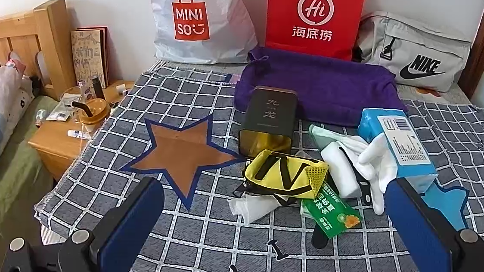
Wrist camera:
Question: Of the yellow pouch at <278, 173> or the wooden nightstand at <58, 149>, which one would someone be wrong to call the one on the right in this photo?
Answer: The wooden nightstand

Question: For an observer opposite the camera and looking at it, does the yellow pouch at <278, 173> appear to the left of the wooden nightstand at <58, 149>?
Answer: Yes

Question: If the purple towel at <333, 89> were knocked straight sideways toward the closer of the photo's left and right edges, which edge would it head for, left or right?
Answer: Right

Question: Looking at a transparency of this image from its reverse side, is the purple towel at <333, 89> to the right or left?
Answer: Left

Question: If a sonar at the camera pinged, whose echo would come back last, the yellow pouch at <278, 173> or the wooden nightstand at <58, 149>?
Answer: The wooden nightstand

